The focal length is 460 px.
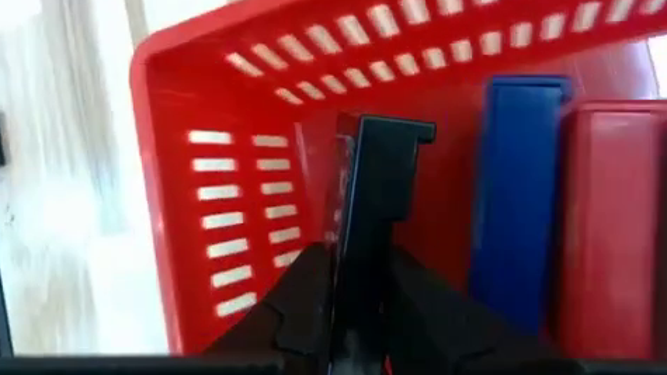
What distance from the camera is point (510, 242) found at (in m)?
0.095

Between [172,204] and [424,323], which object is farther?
[172,204]

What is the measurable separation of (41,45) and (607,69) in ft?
0.679

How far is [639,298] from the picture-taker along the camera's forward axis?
8.9 cm

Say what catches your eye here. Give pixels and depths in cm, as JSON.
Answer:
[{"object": "red basket", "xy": [229, 170], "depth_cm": 12.1}, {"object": "red bar", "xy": [608, 233], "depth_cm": 8.9}, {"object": "blue bar", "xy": [517, 198], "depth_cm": 9.5}]

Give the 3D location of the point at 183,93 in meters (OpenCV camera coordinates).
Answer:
(-0.035, -0.022, 0.106)

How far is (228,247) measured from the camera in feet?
0.380

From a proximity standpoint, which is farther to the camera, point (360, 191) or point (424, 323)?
point (360, 191)

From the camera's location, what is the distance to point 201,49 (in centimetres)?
9.8

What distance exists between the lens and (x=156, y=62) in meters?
0.098

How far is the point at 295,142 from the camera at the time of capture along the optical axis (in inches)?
5.83

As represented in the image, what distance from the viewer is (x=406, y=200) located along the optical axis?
9.6 centimetres

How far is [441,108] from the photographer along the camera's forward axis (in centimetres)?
13.4

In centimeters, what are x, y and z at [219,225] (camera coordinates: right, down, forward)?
(-2.9, 1.0, 11.4)

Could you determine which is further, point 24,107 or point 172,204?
point 24,107

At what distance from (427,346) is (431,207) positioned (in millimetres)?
68

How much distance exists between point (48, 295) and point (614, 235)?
203 mm

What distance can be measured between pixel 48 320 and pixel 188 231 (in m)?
0.130
